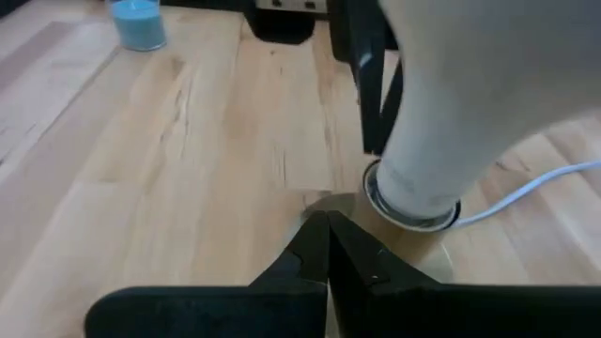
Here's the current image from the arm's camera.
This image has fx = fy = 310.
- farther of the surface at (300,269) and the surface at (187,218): The surface at (187,218)
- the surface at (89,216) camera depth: 188 millimetres
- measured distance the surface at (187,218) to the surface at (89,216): 59 millimetres
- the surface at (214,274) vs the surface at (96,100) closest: The surface at (214,274)
